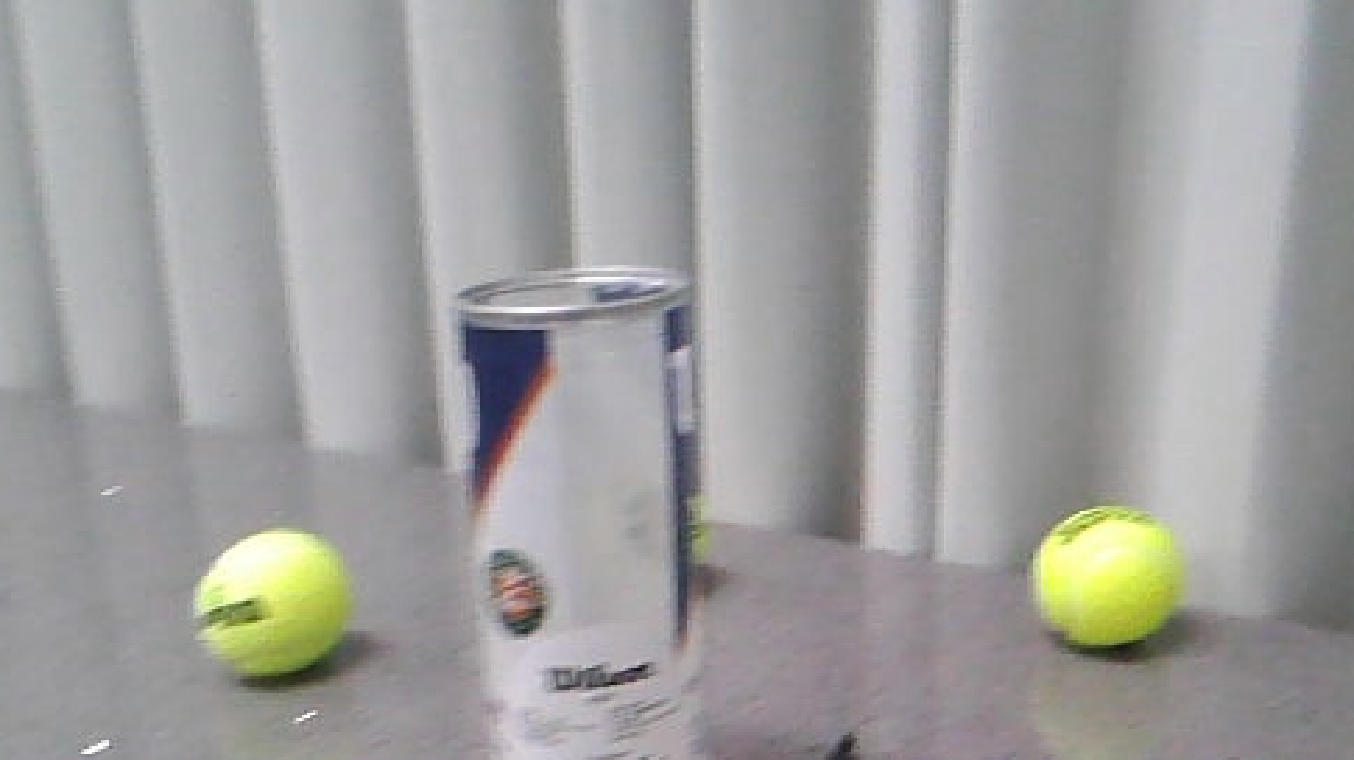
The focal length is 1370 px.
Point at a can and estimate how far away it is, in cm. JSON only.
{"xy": [582, 364], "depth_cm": 41.5}
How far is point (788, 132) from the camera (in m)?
0.753
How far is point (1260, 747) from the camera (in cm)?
56.4
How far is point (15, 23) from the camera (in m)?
1.075
